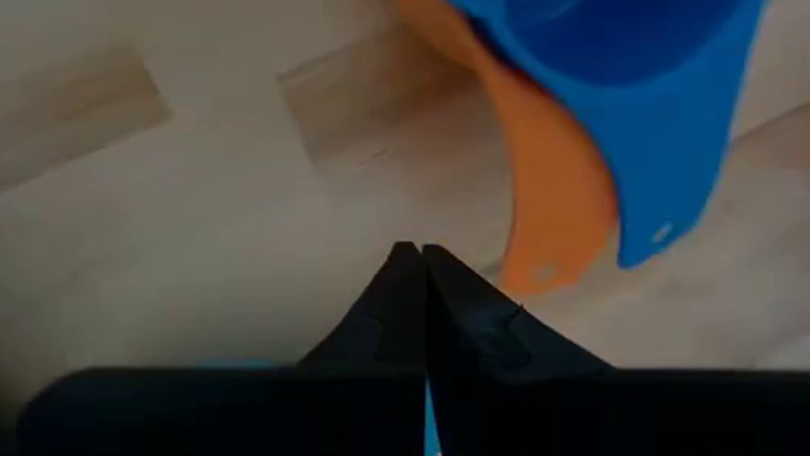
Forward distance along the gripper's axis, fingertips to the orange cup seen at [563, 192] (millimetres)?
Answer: 19 millimetres
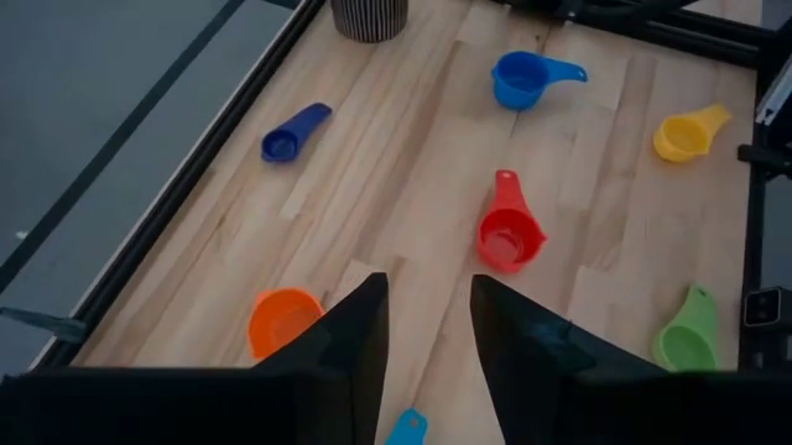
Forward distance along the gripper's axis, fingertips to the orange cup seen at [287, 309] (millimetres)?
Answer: 303 millimetres
